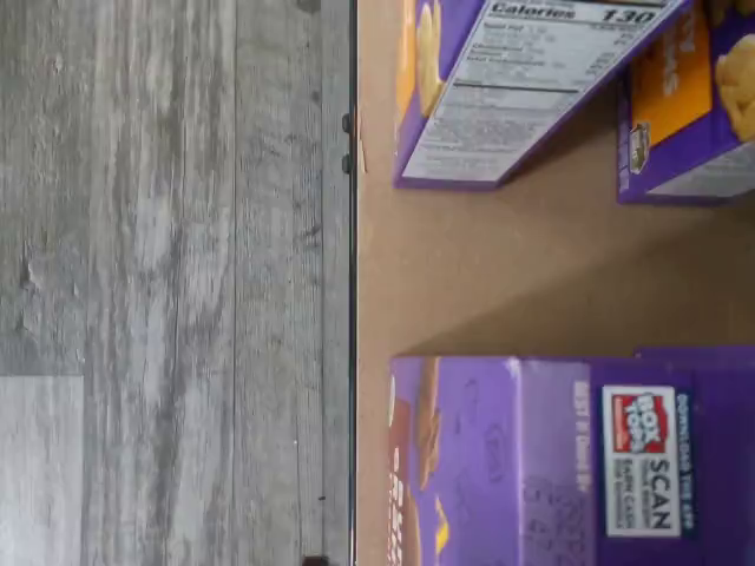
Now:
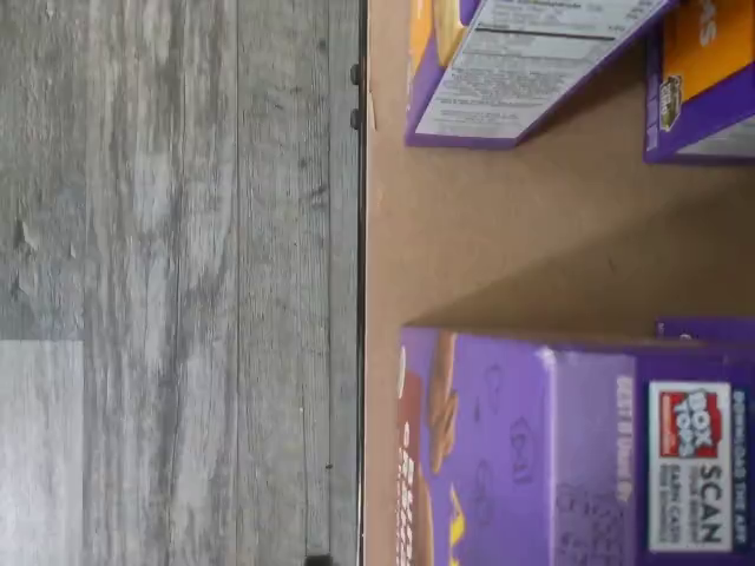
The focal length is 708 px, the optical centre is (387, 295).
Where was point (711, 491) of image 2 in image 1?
[661, 482]
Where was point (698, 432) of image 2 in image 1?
[647, 430]
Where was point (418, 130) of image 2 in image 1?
[405, 173]
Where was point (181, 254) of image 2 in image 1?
[179, 292]
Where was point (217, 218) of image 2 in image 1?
[215, 258]
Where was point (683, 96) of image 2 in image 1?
[650, 141]
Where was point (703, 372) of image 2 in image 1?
[651, 377]
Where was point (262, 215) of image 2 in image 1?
[258, 254]
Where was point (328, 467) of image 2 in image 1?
[321, 498]
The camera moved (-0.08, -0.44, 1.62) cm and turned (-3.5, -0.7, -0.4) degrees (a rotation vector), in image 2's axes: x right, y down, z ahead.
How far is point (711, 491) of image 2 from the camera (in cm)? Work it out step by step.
Same point in image 1: (661, 482)
Lens distortion: small
Without the rotation = (661, 482) rotated by (3.5, 0.7, 0.4) degrees = (666, 439)
Disparity in y = 439 - 491 = -52 px
Pixels from centre = 439 - 295 = 144 px
Depth = (focal length * move down - pixels from centre * move ahead) / disparity = (708 * (-0.44) - 144 * 1.62) / (-52) = (-311.52 - 233.28) / (-52) = -544.8 / (-52) = 10.5 cm
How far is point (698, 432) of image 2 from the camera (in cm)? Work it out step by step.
Same point in image 1: (647, 430)
Lens distortion: small
Without the rotation = (647, 430) rotated by (3.5, 0.7, 0.4) degrees = (653, 388)
Disparity in x = 653 - 698 = -45 px
Pixels from centre = 653 - 387 = 266 px
Depth = (focal length * move right - pixels from centre * move ahead) / disparity = (708 * (-0.08) - 266 * 1.62) / (-45) = (-56.64 - 430.92) / (-45) = -487.56 / (-45) = 10.8 cm
